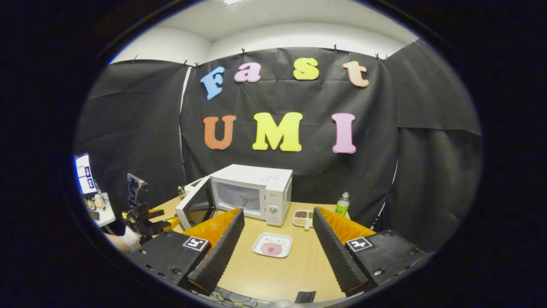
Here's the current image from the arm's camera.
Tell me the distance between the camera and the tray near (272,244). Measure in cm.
48 cm
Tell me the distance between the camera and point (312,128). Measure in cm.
88 cm
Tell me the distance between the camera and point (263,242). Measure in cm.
50 cm
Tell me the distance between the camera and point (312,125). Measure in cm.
88 cm
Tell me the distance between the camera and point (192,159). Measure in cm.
113 cm
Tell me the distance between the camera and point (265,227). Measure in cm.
61 cm
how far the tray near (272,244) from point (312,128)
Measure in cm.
81 cm
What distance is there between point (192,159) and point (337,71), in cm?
151 cm
